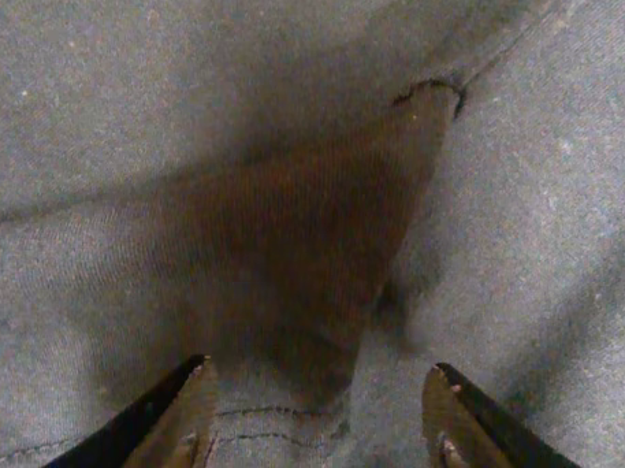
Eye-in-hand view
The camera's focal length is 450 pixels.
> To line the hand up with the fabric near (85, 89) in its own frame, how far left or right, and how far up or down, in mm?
You'd move 51 mm left and 56 mm up.
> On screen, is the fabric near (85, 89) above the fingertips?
Yes.
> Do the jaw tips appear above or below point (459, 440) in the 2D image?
In the 2D image, the jaw tips are above point (459, 440).
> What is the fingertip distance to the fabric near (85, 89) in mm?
It measures 81 mm.
